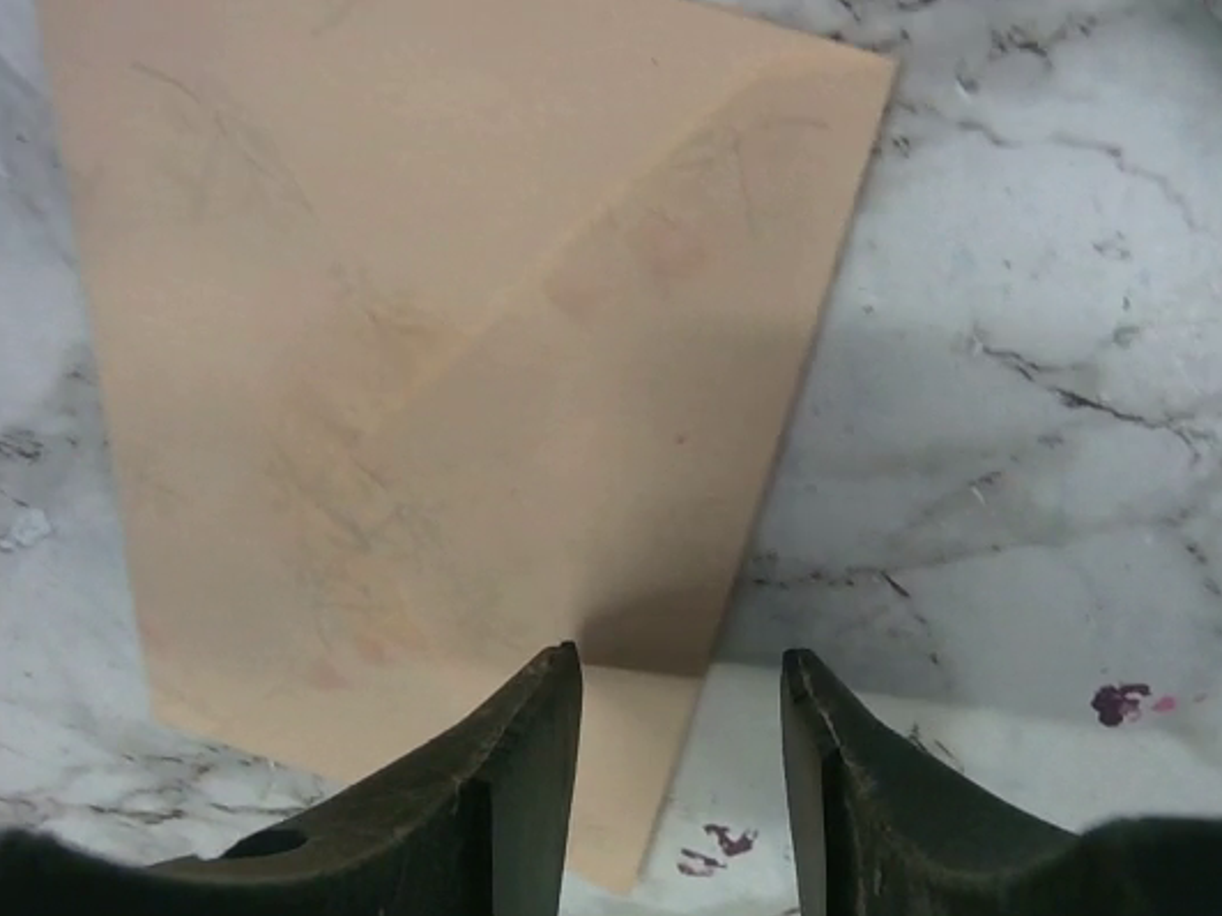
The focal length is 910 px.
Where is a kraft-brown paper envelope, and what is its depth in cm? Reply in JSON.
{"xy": [459, 275], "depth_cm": 12.8}
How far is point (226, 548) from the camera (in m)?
0.17
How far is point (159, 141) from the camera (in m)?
0.13
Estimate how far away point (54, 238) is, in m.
0.14
